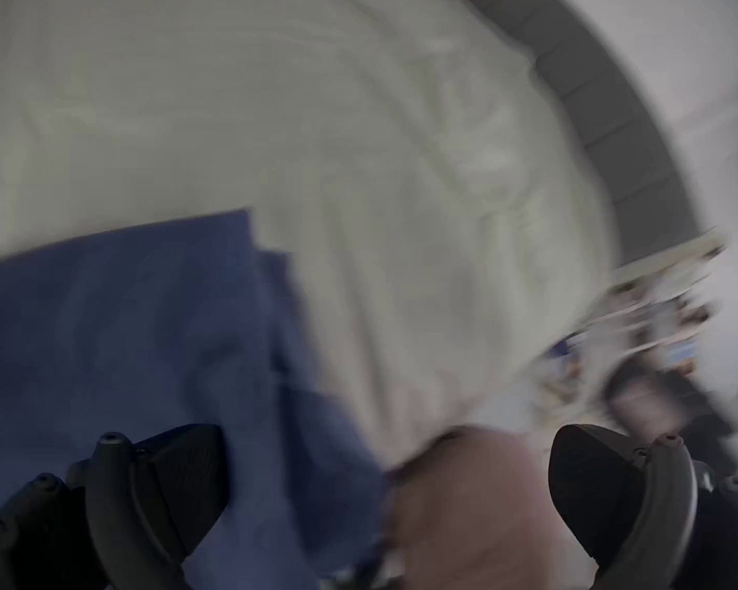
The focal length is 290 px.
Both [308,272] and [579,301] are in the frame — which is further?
[579,301]

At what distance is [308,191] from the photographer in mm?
200

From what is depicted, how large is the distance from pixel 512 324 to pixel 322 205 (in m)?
0.264

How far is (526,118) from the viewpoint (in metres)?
0.514

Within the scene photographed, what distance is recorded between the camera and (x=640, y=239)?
1.681ft

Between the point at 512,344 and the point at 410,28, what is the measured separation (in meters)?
0.497

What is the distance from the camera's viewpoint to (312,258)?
0.194 meters

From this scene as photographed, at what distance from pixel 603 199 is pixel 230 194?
81.7 cm

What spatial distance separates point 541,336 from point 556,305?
87 millimetres

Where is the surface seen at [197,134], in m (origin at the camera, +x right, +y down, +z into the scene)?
(-0.115, -0.104, 0.156)

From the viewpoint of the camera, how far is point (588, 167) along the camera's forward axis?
22.89 inches

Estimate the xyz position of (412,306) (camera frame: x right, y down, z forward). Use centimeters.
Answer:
(3.6, 0.9, 24.1)

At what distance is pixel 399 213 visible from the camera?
0.811 ft

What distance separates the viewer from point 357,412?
198 millimetres

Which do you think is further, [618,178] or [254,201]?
[618,178]

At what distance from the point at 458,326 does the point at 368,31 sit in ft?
1.232

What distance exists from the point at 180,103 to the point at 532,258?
460 millimetres

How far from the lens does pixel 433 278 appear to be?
26.0cm

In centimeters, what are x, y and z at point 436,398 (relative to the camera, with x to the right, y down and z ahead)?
(5.9, 9.2, 24.7)

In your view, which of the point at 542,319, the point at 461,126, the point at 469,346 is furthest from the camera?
the point at 542,319

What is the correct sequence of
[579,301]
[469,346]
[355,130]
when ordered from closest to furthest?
[355,130]
[469,346]
[579,301]

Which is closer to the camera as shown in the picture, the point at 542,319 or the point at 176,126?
the point at 176,126

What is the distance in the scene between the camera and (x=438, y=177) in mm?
287
